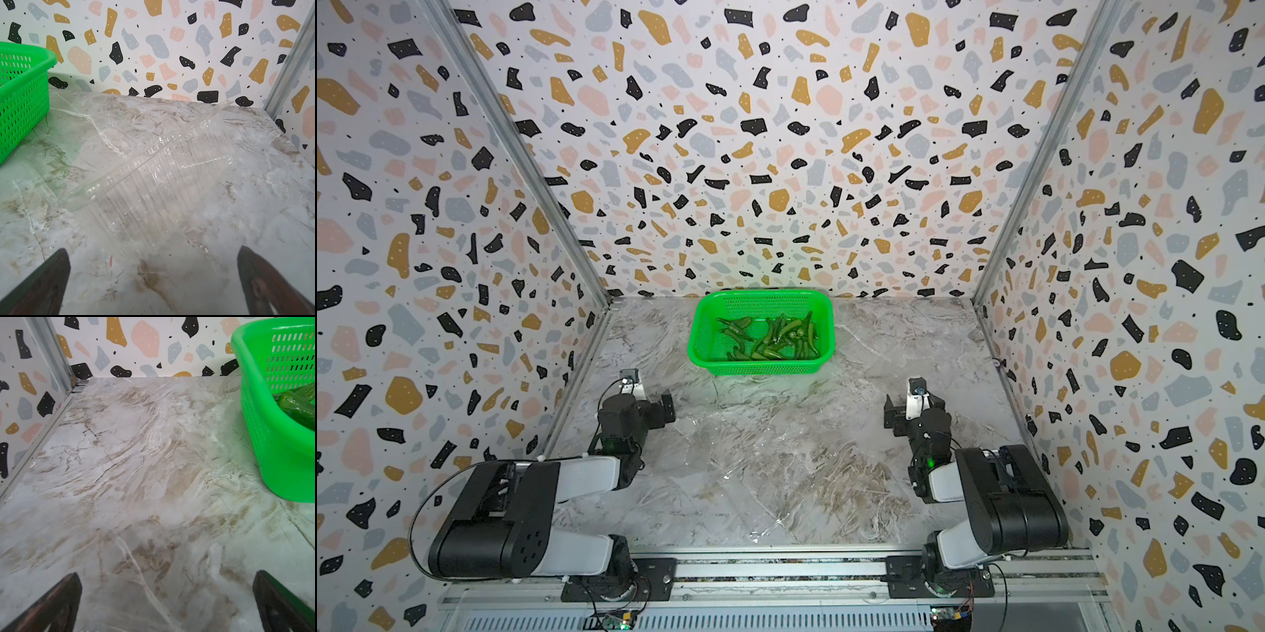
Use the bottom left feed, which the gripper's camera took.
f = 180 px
**Question:** lateral/vertical alignment correction for the green basket at 300,469
[m]
**Answer:** That's 0.112 m right and 0.028 m up.

**Question:** What distance separates the green basket at 300,469 from the camera, in m?
**Answer:** 0.149 m or so.

